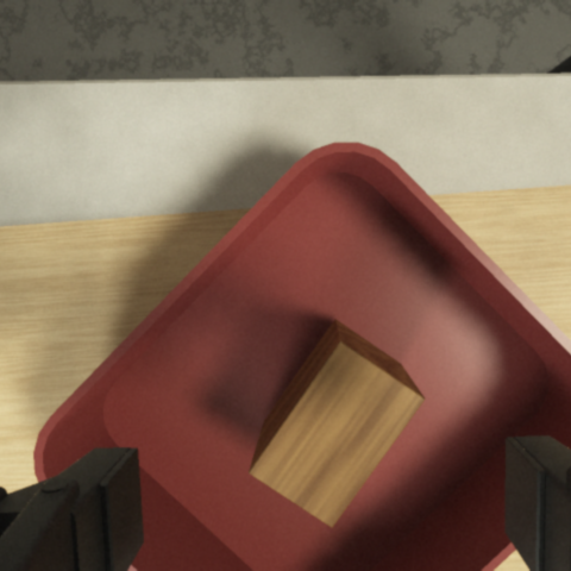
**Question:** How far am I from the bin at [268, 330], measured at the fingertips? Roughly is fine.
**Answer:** 13 centimetres

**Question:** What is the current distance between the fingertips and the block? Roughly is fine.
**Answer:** 7 centimetres

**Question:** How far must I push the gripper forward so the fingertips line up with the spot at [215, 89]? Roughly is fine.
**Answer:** 13 centimetres

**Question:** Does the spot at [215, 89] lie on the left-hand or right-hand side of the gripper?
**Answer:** left

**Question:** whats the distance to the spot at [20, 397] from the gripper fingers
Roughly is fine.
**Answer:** 20 centimetres

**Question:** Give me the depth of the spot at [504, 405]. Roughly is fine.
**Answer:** 24 centimetres

